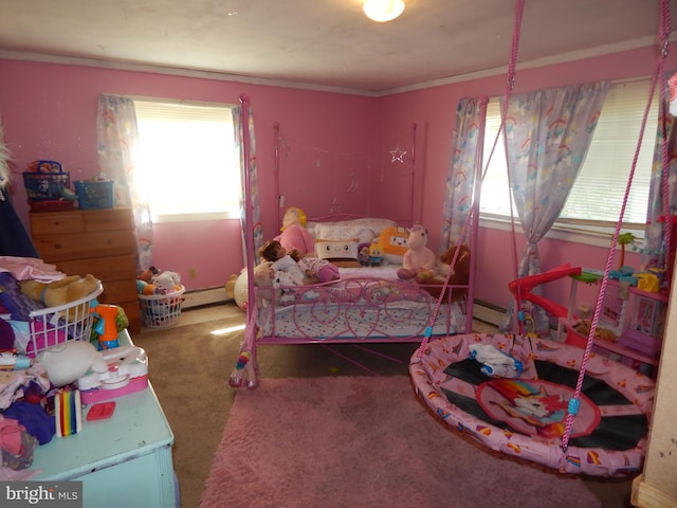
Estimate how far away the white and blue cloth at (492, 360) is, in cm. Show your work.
Edges: (468, 347), (521, 374)
Real span: about 30.3 cm
Apparent span = sqrt((521 - 468)^2 + (374 - 347)^2) = 59 px
Focal length: about 420 px
Depth = focal length * real span / apparent span = 420 * 30.3 / 59 = 215.7 cm
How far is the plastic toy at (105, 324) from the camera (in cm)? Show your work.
Edges: (105, 303), (104, 349)
Real span: about 16.3 cm
Apparent span = sqrt((105 - 104)^2 + (349 - 303)^2) = 46 px
Depth = focal length * real span / apparent span = 420 * 16.3 / 46 = 148.8 cm
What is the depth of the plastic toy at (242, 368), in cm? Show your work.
Edges: (244, 351), (244, 387)
Real span: about 24.5 cm
Apparent span = 387 - 351 = 36 px
Depth = focal length * real span / apparent span = 420 * 24.5 / 36 = 285.8 cm
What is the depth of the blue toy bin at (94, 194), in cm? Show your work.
Edges: (75, 193), (114, 193)
Real span: about 32.2 cm
Apparent span = 114 - 75 = 39 px
Depth = focal length * real span / apparent span = 420 * 32.2 / 39 = 346.8 cm
